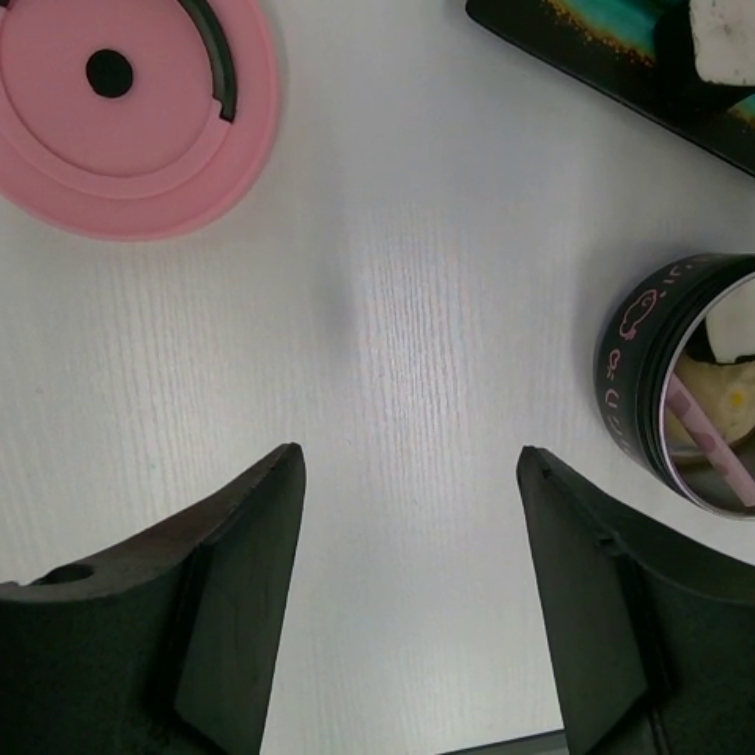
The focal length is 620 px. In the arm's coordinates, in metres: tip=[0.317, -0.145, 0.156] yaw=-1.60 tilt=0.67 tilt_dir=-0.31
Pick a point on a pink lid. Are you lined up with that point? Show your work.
Pink lid: at (118, 117)
Going straight down, the gripper lands at: (353, 357)
Error right in the picture ≈ -0.090 m
Error up in the picture ≈ 0.098 m
Picture right, in the arm's axes = (cos(yaw), sin(yaw)) = (cos(-1.60), sin(-1.60)) = (-0.029, -1.000)
Picture up, in the arm's axes = (-sin(yaw), cos(yaw)) = (1.000, -0.029)
Move = error right × picture right + error up × picture up = -0.090 × (-0.029, -1.000) + 0.098 × (1.000, -0.029) = (0.101, 0.087) m
New position = tip + move = (0.317, -0.145) + (0.101, 0.087) = (0.418, -0.058) m
Distance to move = √(0.101² + 0.087²) = 0.133 m
Lined up (within 0.02 m)? 0.133 ≥ 0.02, so no
